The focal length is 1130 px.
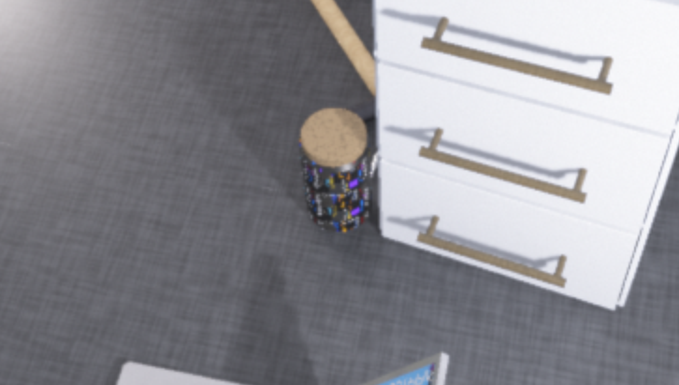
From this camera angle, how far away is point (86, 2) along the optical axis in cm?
156.8

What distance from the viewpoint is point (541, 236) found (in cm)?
120.7

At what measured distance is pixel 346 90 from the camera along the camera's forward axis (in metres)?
1.461

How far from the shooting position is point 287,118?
4.726 ft

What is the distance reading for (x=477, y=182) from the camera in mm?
1168

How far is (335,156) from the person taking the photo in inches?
48.12

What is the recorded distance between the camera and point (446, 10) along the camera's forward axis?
38.26 inches

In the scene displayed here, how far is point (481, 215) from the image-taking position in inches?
47.94
